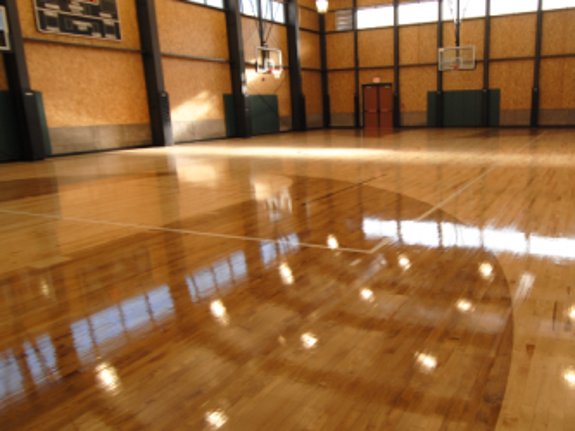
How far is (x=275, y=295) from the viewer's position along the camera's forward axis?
3.59 metres

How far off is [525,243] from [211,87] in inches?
636

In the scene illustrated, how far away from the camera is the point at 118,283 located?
13.5 feet

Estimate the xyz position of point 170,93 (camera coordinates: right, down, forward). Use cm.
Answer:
(-357, -380, 1760)

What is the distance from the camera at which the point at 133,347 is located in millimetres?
3013

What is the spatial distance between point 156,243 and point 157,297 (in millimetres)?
1485

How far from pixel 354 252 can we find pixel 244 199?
305 centimetres

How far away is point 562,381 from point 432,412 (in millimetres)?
633

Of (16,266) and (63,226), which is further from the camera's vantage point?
(63,226)

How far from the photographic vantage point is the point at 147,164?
39.5 ft

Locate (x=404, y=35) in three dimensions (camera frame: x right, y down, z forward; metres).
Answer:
(4.98, -7.63, 22.40)

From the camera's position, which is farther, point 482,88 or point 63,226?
point 482,88

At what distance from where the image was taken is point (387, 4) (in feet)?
74.3

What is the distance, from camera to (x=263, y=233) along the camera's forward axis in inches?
208

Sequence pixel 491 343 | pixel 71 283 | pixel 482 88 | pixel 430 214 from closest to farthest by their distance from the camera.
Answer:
1. pixel 491 343
2. pixel 71 283
3. pixel 430 214
4. pixel 482 88

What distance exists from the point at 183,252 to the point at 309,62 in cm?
2045

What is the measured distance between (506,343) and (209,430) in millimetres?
1496

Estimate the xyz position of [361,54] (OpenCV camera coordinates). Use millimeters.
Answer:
(3318, -7130, 23675)

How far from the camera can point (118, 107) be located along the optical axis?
1627 centimetres

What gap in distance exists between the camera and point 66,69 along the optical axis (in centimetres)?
1468

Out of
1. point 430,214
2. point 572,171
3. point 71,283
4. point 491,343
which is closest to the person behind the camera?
point 491,343

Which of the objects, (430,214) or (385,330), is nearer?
(385,330)

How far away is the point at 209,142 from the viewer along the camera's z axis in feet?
61.5
